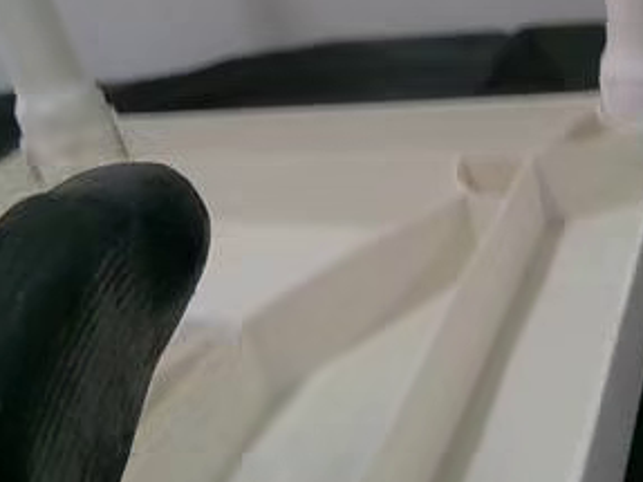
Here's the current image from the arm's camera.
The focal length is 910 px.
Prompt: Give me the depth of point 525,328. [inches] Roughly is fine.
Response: about 12 in

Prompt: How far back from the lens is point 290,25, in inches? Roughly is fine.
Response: about 27 in

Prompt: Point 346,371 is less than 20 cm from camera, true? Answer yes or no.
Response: no

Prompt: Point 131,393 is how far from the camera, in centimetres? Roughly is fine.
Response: about 9 cm

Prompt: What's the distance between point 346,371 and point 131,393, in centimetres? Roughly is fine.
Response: about 23 cm

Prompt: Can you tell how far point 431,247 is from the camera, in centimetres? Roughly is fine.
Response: about 35 cm

